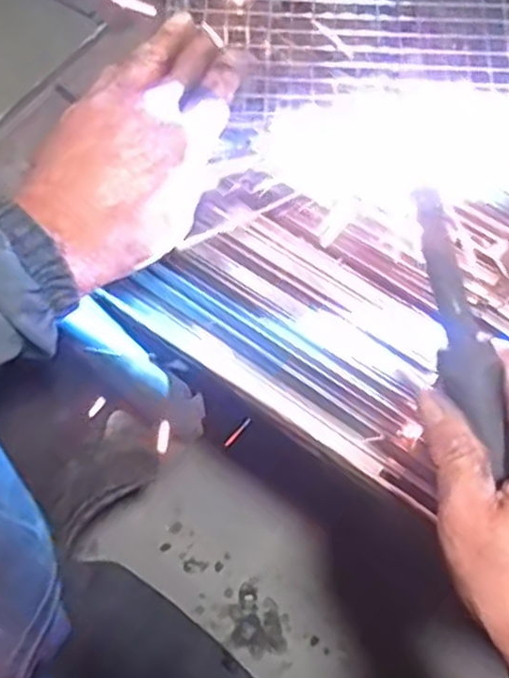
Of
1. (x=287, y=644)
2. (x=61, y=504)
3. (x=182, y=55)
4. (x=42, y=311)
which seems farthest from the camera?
(x=287, y=644)

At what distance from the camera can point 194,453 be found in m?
0.84

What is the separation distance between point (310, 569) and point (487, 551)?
547 millimetres

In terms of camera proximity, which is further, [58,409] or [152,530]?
[152,530]

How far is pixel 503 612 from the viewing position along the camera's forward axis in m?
0.30

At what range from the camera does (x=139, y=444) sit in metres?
0.60

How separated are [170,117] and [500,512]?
0.780ft

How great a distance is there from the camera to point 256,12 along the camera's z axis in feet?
1.48

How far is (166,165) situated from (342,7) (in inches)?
6.97

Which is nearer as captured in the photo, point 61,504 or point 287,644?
point 61,504

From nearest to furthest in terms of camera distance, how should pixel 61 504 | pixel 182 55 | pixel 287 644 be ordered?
1. pixel 182 55
2. pixel 61 504
3. pixel 287 644

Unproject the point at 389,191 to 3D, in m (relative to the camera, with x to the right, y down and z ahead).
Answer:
(0.084, -0.092, 0.466)

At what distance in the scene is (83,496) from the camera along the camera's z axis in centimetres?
57.9

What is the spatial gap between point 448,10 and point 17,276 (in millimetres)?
307

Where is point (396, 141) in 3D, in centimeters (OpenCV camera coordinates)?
(8.5, -11.9, 44.7)

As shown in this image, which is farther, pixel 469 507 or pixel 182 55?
pixel 182 55

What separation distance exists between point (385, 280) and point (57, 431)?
0.24 meters

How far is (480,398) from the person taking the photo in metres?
0.34

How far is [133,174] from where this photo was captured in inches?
14.40

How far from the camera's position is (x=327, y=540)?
2.722ft

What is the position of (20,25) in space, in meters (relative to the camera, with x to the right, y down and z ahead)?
(-0.373, -0.500, 1.190)

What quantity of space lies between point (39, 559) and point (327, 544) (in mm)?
403

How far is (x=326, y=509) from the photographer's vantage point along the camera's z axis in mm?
834
